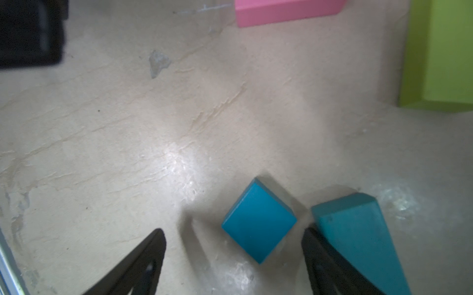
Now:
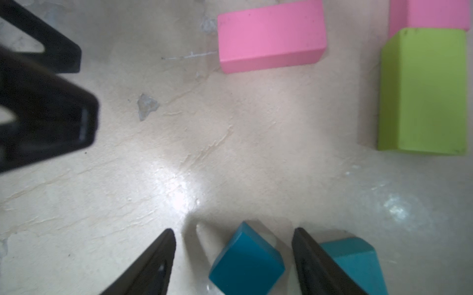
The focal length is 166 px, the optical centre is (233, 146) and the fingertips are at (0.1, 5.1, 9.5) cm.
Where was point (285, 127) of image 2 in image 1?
[301, 83]
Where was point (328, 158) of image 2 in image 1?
[344, 116]
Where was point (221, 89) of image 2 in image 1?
[234, 44]
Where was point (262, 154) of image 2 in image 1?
[276, 111]
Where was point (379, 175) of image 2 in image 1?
[398, 133]
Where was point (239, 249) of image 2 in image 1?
[251, 202]
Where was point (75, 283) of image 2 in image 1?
[94, 233]
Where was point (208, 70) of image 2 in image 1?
[222, 24]
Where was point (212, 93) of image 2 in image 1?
[226, 48]
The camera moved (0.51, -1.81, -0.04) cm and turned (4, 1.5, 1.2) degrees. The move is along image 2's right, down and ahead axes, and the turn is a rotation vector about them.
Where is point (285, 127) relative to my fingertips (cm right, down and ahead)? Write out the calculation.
Match in image 1: (301, 83)
Lens distortion: small, but non-square pixels can throw off triangulation
Estimated depth: about 10.5 cm
Right of the camera = (x - centre x) * depth / focal length = (285 - 233) * 10.5 / 166 = 3.3 cm
Down from the camera = (y - centre y) * depth / focal length = (127 - 146) * 10.5 / 166 = -1.2 cm
Offset = (right, down, depth) - fingertips = (3.3, -1.2, 10.5) - (0.1, 5.1, 9.5) = (3.2, -6.3, 1.0) cm
Would closing now pinch that exact spot? no
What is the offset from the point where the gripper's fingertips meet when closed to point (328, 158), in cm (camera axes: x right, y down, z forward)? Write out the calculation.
Match in image 1: (344, 116)
Lens distortion: small
Corrected for the turn = (344, 116) rotated by (-4, -1.5, -1.2) degrees = (336, 126)
Parallax in y = 126 - 158 = -32 px
Pixels from centre = 126 - 146 = -20 px
Depth = (focal length * move down - pixels from centre * move ahead) / parallax = (166 * (-1.81) - (-20) * (-0.04)) / (-32) = (-300.46 - 0.8) / (-32) = -301.26 / (-32) = 9.4 cm
Right of the camera = (x - centre x) * depth / focal length = (328 - 233) * 9.4 / 166 = 5.4 cm
Down from the camera = (y - centre y) * depth / focal length = (158 - 146) * 9.4 / 166 = 0.7 cm
Offset = (right, down, depth) - fingertips = (5.4, 0.7, 9.4) - (0.1, 5.1, 9.5) = (5.3, -4.4, -0.1) cm
Would closing now pinch that exact spot? no
